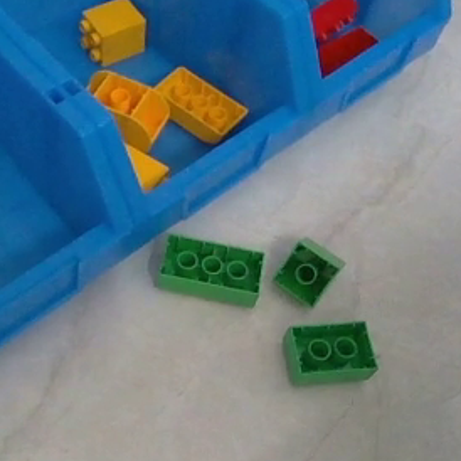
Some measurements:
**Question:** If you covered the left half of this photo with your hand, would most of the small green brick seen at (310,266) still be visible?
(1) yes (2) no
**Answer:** 1

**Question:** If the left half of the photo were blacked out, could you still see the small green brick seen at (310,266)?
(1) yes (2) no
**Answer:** 1

